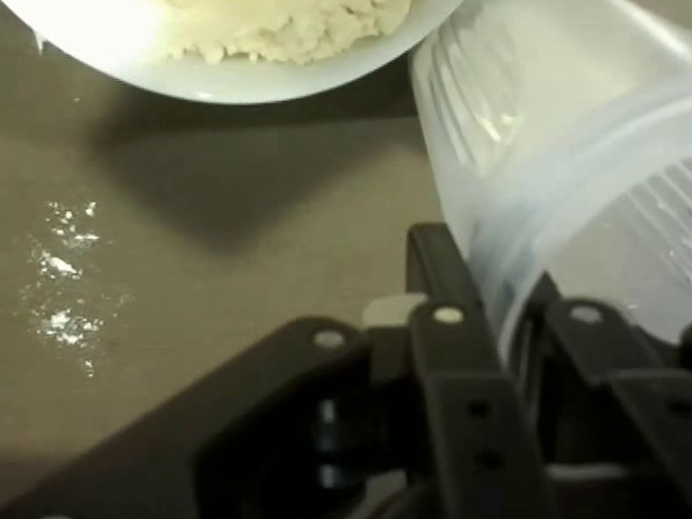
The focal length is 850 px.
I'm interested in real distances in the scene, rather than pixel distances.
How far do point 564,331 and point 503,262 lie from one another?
0.073 ft

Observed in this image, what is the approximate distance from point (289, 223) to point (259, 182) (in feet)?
0.08

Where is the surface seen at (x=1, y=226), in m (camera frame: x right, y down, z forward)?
(-0.143, -0.014, 0.349)

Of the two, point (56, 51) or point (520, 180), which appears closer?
point (520, 180)

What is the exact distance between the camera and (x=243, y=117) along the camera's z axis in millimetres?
336

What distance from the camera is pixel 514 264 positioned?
0.15 m

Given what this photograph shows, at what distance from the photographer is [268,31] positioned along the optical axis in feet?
0.84

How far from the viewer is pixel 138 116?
12.97 inches

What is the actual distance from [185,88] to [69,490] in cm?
17.5

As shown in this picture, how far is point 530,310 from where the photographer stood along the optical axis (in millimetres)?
143

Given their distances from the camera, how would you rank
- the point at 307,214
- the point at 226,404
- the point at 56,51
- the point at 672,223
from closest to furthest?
the point at 226,404 → the point at 672,223 → the point at 56,51 → the point at 307,214

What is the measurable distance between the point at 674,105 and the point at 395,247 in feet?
0.82

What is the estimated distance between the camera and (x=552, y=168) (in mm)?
144

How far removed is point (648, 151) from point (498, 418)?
0.06 meters

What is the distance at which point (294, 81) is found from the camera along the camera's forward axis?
25.4 centimetres

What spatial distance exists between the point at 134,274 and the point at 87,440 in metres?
0.11

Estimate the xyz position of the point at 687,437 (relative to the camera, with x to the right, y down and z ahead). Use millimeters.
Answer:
(38, 19, 96)

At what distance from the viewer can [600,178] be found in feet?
0.46

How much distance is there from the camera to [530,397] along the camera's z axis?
0.14m

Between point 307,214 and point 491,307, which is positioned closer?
point 491,307

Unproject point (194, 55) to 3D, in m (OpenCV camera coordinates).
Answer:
(-0.047, -0.063, 0.257)

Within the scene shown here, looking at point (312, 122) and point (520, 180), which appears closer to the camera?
point (520, 180)

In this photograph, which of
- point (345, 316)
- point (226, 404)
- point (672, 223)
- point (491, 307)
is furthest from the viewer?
point (345, 316)
